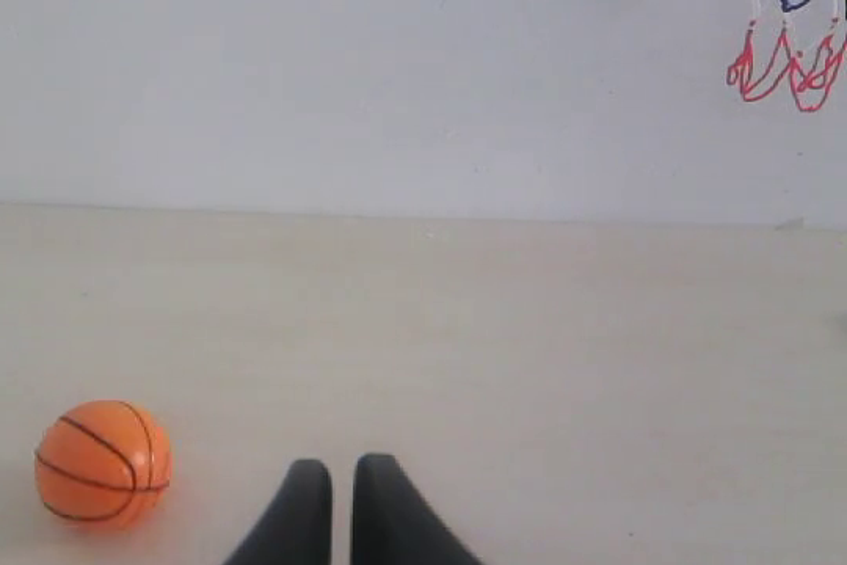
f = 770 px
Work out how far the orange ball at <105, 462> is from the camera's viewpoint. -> Looks like 0.350m.
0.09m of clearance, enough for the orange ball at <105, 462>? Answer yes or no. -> yes
